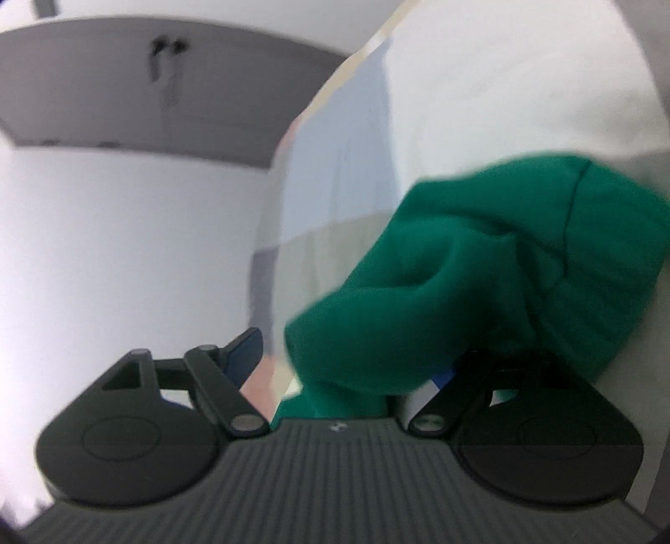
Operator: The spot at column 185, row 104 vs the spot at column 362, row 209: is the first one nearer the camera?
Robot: No
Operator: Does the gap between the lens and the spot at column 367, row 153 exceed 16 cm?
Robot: Yes
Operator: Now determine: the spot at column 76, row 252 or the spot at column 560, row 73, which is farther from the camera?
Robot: spot at column 76, row 252
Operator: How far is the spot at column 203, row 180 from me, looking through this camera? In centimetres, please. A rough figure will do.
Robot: 150
